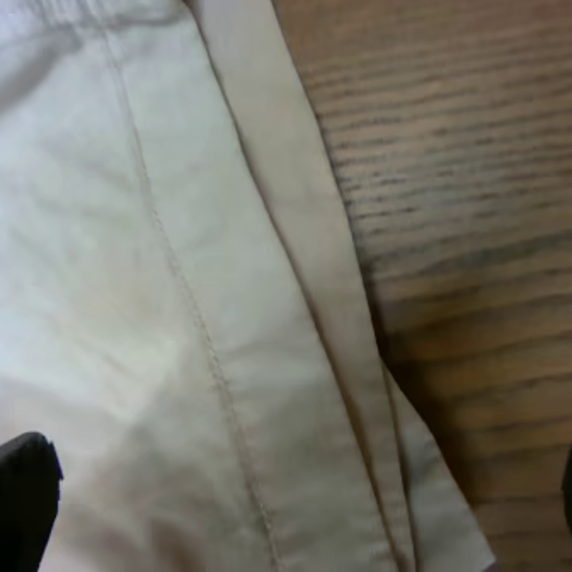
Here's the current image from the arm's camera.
The TCP must translate sideways to align with the cloth at (33, 280), by 92 mm to the left.
The forward distance from the fingertips along the gripper's pointing direction to the cloth at (33, 280) is 91 mm.
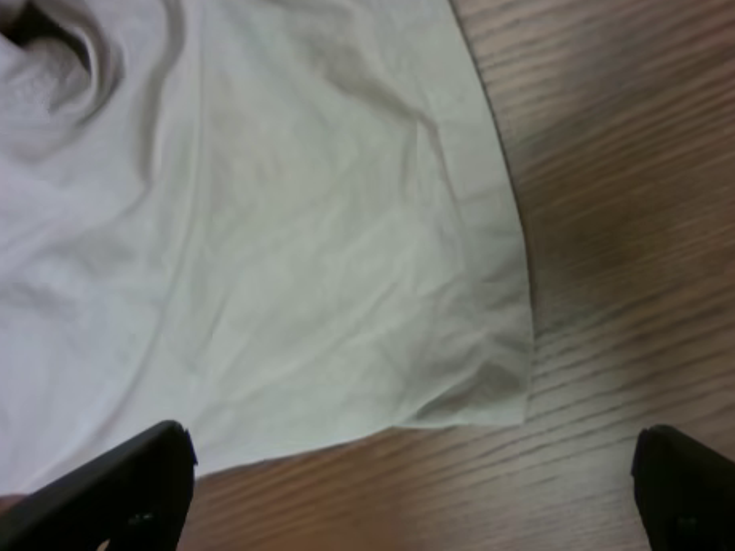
The TCP must translate sideways to align with the cloth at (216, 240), by 110 mm to the left.
The forward distance from the fingertips along the gripper's pointing direction to the cloth is 193 mm.
